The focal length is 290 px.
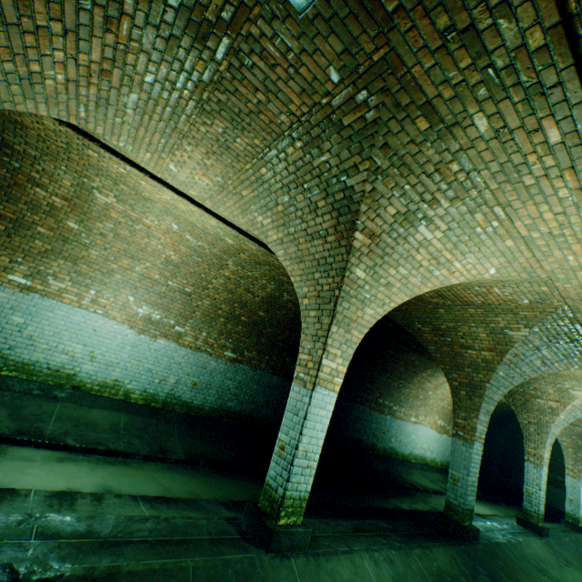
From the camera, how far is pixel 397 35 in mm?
2051

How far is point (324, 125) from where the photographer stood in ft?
9.87

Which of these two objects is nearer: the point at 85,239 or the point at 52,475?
the point at 52,475

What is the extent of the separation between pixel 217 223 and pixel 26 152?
3.53 meters

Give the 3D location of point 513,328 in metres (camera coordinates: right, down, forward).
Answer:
(4.41, 0.75, 5.77)

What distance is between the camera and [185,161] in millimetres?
4426

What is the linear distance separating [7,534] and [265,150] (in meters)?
4.42

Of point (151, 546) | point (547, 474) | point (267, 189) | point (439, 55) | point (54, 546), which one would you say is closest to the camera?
point (439, 55)

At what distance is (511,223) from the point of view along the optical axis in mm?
3502

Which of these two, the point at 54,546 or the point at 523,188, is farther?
the point at 523,188

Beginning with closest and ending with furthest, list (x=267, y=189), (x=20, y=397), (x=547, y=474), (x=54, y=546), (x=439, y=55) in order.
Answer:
(x=439, y=55), (x=54, y=546), (x=267, y=189), (x=20, y=397), (x=547, y=474)

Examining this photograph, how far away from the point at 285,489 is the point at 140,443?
414 centimetres

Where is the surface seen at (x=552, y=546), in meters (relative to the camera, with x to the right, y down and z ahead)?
(7.31, 7.13, 8.13)

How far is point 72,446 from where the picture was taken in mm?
5148

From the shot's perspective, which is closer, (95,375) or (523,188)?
(523,188)

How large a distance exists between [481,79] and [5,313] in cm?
822

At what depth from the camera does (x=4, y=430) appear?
479 centimetres

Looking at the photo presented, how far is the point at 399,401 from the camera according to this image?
13.0 meters

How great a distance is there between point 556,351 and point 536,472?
18.2 feet

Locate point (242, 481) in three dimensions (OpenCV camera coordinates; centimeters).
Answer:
(-107, 419, 639)

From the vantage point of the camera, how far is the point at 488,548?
19.7ft

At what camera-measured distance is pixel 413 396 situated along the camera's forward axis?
13469 millimetres

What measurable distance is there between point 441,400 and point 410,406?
227 centimetres
